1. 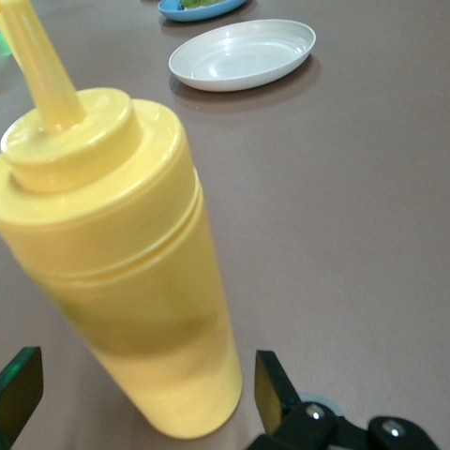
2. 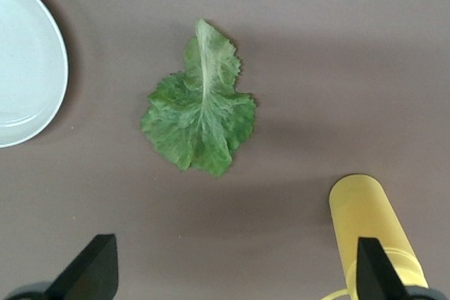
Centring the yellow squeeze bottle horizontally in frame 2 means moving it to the left.
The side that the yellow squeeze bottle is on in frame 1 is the left.
